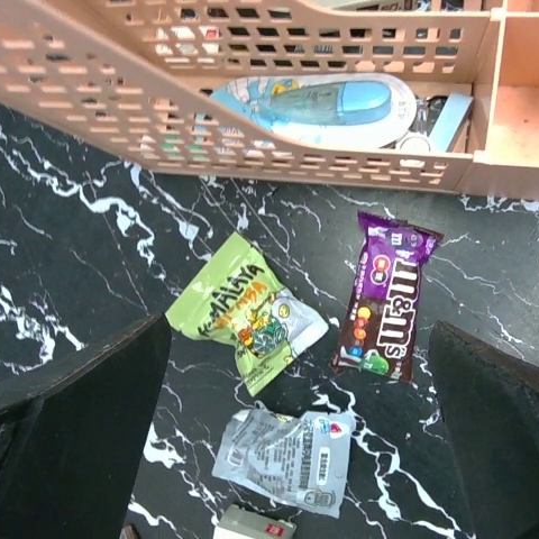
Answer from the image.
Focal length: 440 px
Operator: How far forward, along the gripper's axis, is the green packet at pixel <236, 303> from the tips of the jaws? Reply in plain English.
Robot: Roughly 11.8 cm.
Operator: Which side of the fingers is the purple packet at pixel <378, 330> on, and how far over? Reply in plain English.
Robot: Should be 5.6 cm right.
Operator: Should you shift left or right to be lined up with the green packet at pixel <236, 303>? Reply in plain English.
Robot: Hmm, left.
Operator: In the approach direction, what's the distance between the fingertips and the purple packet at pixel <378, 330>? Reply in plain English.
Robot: Close to 8.9 cm.
